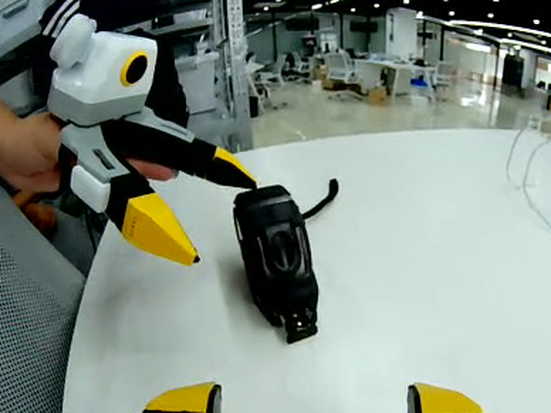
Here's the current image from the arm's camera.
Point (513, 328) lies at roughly 17 centimeters from the camera.
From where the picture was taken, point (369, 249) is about 29 centimeters away.
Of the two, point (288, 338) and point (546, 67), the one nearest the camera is point (288, 338).
